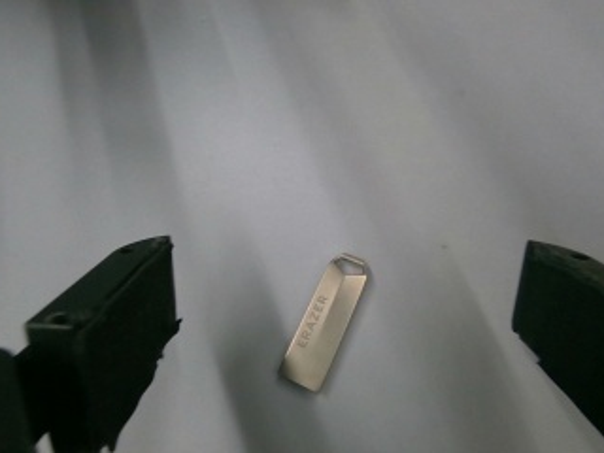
Query: The metal USB stick at column 325, row 321 — depth in millimeters? Just the number.
Result: 115
Query: what depth is point column 544, row 184 at
Answer in millimeters. Just the number.
Result: 128
Query: What's the z-distance of point column 463, row 197 from the camera in millimeters? Just the number.
Result: 129
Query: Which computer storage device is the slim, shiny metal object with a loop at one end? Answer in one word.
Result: USB
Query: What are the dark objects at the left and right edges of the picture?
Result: gripper fingers
Query: Any idea how far point column 525, row 95 is from the metal USB stick at column 325, row 321 in millimeters? Just the number.
Result: 106
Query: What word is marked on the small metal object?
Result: ERAZER
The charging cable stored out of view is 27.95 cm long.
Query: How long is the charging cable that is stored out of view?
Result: 27.95 cm
